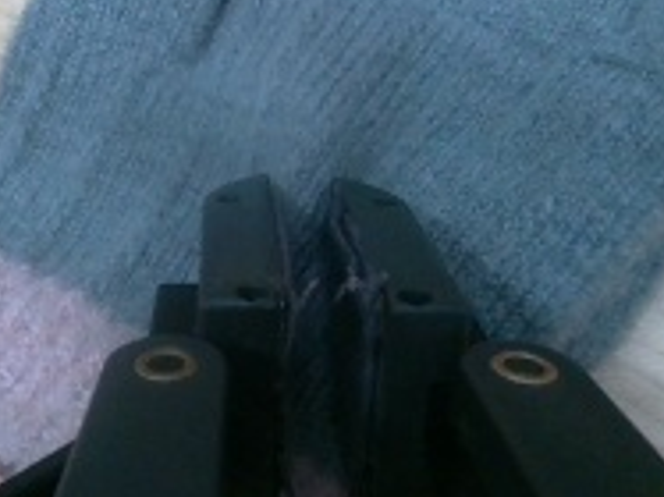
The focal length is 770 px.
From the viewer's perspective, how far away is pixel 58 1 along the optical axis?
0.120 meters

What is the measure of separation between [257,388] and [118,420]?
0.057 ft

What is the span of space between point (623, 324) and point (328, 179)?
4.6 centimetres

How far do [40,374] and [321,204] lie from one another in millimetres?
44

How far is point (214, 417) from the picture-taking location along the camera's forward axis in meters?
0.063

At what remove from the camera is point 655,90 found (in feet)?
0.348

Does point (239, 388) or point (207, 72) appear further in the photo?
point (207, 72)

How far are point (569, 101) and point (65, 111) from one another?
0.073m

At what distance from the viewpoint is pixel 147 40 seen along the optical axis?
116mm

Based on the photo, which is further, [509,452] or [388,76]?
[388,76]

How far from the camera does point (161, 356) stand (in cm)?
7.1

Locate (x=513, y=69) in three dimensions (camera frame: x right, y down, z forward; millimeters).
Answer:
(25, -25, 111)

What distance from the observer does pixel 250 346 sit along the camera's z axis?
0.247 feet

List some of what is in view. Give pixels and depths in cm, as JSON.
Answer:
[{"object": "fingerless knit gloves", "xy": [463, 90], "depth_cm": 11.1}]

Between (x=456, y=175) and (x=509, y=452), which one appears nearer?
(x=509, y=452)

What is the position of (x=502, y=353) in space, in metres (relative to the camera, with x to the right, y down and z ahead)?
(0.015, 0.010, 0.075)

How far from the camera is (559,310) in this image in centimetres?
10.2

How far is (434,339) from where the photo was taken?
77mm
